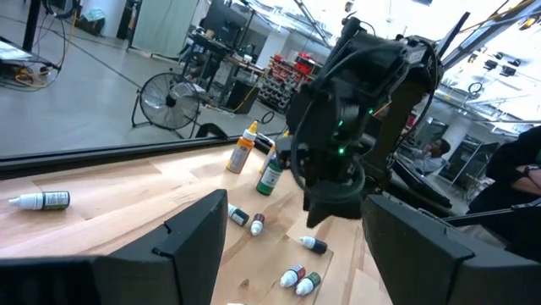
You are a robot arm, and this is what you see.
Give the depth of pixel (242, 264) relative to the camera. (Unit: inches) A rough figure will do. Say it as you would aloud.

fourteen inches

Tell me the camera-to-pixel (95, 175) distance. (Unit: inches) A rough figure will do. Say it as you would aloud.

fifteen inches

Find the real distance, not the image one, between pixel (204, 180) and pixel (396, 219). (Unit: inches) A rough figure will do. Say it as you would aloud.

eighteen inches

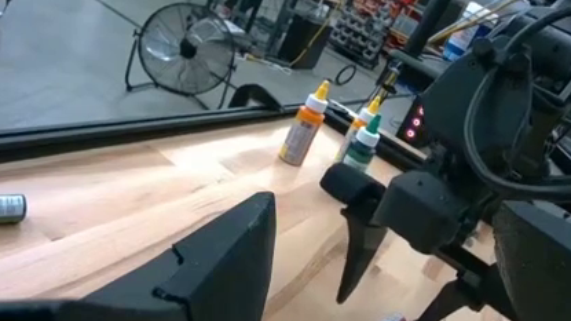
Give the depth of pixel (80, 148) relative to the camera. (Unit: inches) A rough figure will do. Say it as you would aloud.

eighteen inches

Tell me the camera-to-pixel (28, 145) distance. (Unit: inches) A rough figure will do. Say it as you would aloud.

seventeen inches

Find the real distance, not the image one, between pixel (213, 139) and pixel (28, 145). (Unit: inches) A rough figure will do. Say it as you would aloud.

nine inches

